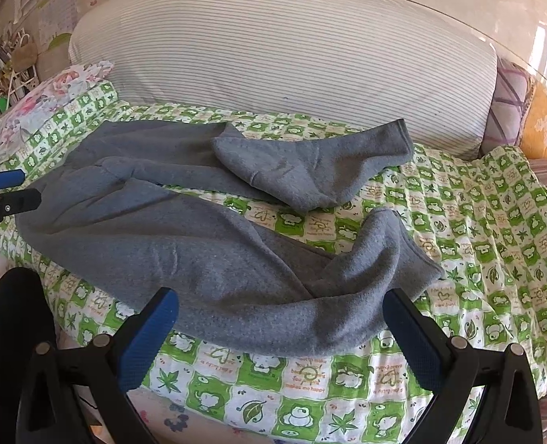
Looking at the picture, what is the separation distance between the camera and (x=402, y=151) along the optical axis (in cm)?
37.2

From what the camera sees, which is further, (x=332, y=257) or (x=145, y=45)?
(x=145, y=45)

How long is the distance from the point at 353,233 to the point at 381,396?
20.3 centimetres

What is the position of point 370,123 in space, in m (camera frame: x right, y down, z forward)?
(0.238, -0.242, 0.533)

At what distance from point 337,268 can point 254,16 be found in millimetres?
587

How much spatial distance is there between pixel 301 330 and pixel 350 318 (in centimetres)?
4.4

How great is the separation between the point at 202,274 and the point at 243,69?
20.61 inches

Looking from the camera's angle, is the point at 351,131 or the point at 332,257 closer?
the point at 332,257

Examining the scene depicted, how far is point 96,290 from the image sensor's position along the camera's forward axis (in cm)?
23.3

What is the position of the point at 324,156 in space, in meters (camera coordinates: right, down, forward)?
(0.087, -0.112, 0.403)

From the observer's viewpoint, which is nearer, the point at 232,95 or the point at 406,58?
the point at 406,58

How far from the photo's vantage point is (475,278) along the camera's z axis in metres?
0.240

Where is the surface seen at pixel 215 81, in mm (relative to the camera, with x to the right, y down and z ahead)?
(-158, -374, 562)

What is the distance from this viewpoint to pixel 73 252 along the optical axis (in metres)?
0.253

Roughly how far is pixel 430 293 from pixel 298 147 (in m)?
0.303

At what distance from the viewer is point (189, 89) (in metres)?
0.590

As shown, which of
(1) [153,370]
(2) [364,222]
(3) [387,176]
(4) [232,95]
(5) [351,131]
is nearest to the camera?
(1) [153,370]

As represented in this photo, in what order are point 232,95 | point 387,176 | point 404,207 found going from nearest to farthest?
point 404,207
point 387,176
point 232,95

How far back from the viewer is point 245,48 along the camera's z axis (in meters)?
0.492

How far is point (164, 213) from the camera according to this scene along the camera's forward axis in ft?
1.027

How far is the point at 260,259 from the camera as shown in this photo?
0.866 ft

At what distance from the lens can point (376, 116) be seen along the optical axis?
20.43 inches

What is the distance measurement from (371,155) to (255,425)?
0.410 meters
